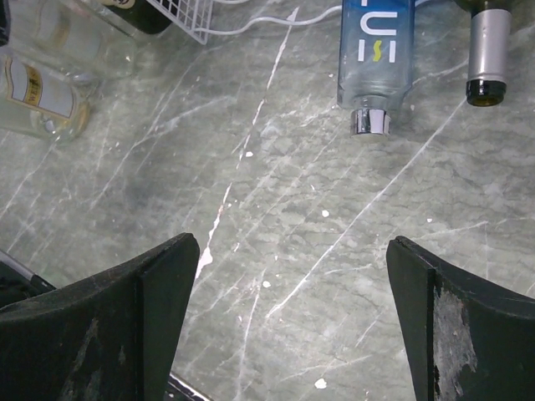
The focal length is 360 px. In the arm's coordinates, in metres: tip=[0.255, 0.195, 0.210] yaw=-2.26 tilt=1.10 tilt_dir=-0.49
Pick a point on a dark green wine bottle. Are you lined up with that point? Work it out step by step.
Dark green wine bottle: pixel (490, 91)
Going straight down, the gripper lands at: (379, 257)
Error right in the image: about 0.098 m
Error up in the image: about 0.122 m
Image right, in the arm's axes = (cos(yaw), sin(yaw)) = (cos(-2.26), sin(-2.26)) = (-0.636, -0.772)
Image up, in the arm's axes = (-sin(yaw), cos(yaw)) = (0.772, -0.636)
Move = error right * image right + error up * image up = 0.098 * (-0.636, -0.772) + 0.122 * (0.772, -0.636) = (0.032, -0.153) m
New position = tip + move = (0.255, 0.195) + (0.032, -0.153) = (0.287, 0.042) m
Distance to move = sqrt(0.032^2 + (-0.153)^2) = 0.156 m
Lined up (within 0.02 m)? 0.156 >= 0.02, so no
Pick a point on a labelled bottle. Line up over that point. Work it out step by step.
Labelled bottle: pixel (376, 20)
Going straight down, the gripper lands at: (379, 257)
Error right in the image: about 0.018 m
Error up in the image: about 0.187 m
Image right, in the arm's axes = (cos(yaw), sin(yaw)) = (cos(-2.26), sin(-2.26)) = (-0.636, -0.772)
Image up, in the arm's axes = (-sin(yaw), cos(yaw)) = (0.772, -0.636)
Move = error right * image right + error up * image up = 0.018 * (-0.636, -0.772) + 0.187 * (0.772, -0.636) = (0.133, -0.133) m
New position = tip + move = (0.255, 0.195) + (0.133, -0.133) = (0.388, 0.062) m
Distance to move = sqrt(0.133^2 + (-0.133)^2) = 0.188 m
Lined up before the move (within 0.02 m)? 0.188 >= 0.02, so no
